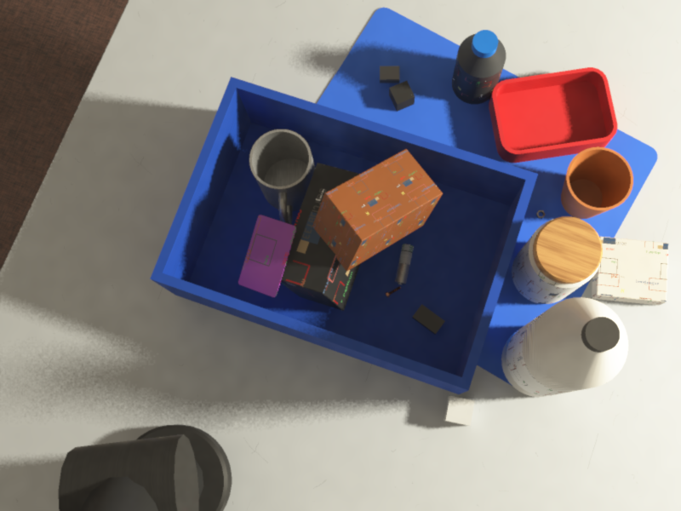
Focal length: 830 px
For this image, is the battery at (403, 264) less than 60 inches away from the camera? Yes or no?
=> yes
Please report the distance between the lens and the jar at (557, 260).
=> 35.5 inches
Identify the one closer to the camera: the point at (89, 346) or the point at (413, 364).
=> the point at (413, 364)
